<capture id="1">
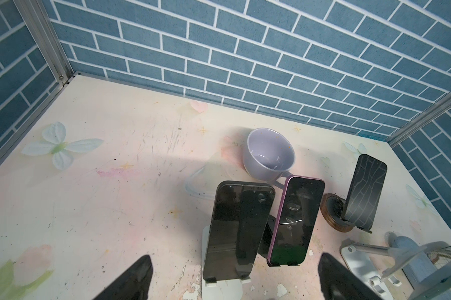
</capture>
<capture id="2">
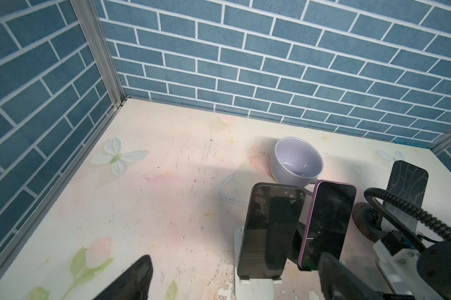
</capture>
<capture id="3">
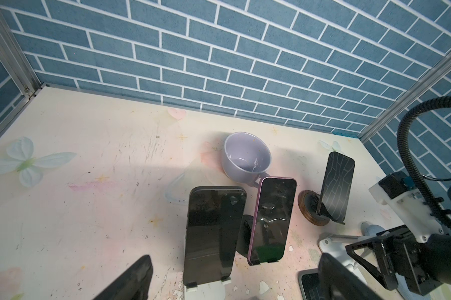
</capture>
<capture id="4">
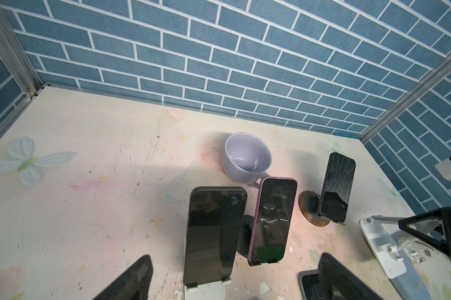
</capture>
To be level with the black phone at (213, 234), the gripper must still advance 0.10m.
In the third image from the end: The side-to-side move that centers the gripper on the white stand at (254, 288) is 0.04m right.
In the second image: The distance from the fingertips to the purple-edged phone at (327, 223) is 0.24m.
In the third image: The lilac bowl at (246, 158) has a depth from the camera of 0.46m.
